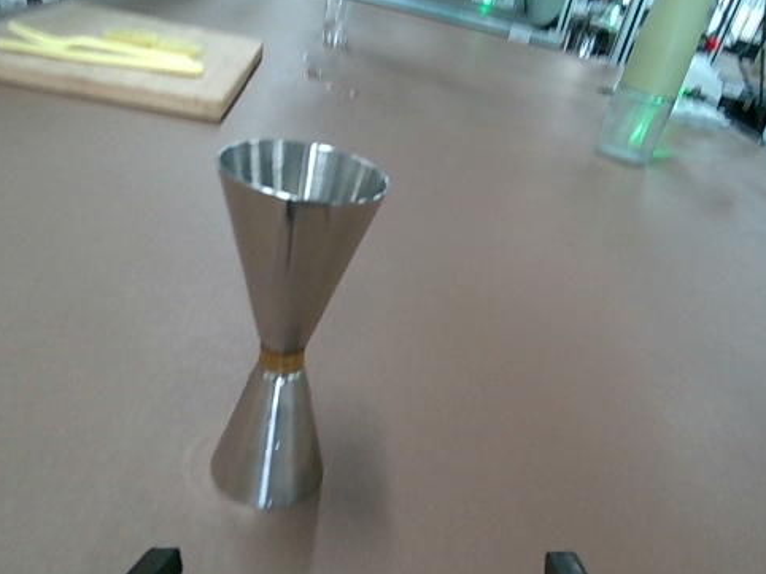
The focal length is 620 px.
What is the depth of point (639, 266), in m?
0.484
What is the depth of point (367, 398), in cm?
27.7
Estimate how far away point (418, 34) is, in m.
1.358
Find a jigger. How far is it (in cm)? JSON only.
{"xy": [288, 325], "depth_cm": 18.5}
